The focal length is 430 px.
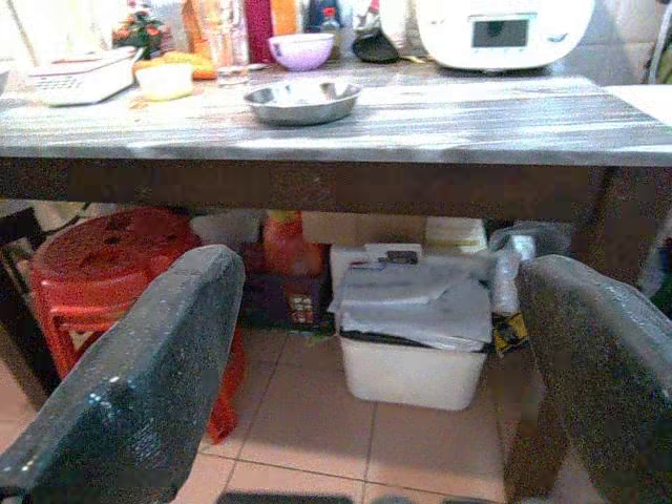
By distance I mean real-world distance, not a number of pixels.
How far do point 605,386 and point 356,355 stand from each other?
90.2cm

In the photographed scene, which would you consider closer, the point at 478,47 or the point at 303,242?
the point at 478,47

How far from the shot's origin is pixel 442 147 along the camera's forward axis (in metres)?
0.431

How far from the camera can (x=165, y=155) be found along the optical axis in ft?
1.622

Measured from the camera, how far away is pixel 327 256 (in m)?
1.163

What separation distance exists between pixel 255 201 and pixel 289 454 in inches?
25.22

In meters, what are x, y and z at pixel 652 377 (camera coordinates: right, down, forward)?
(0.045, 0.019, 0.061)

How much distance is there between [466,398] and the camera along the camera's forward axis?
37.65 inches

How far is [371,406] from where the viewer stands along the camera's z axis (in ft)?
3.300

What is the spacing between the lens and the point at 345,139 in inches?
18.68

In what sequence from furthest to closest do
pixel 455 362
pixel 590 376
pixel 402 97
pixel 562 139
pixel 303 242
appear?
pixel 303 242 → pixel 455 362 → pixel 402 97 → pixel 562 139 → pixel 590 376

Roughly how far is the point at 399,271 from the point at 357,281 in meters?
0.104

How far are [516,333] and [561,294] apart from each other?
1.056m

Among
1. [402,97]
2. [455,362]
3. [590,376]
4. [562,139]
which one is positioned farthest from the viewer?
[455,362]

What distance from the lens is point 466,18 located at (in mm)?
740

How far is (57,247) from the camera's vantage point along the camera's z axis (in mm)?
819

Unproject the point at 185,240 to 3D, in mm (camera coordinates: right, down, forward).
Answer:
(-294, -9, 827)

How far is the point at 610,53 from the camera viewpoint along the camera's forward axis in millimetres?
958

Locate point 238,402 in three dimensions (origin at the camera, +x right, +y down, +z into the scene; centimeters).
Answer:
(-23.9, 38.4, 103.9)

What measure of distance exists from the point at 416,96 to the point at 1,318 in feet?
2.826

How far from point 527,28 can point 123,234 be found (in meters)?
0.831

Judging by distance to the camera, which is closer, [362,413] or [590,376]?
[590,376]

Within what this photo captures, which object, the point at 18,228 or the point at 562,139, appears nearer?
the point at 562,139
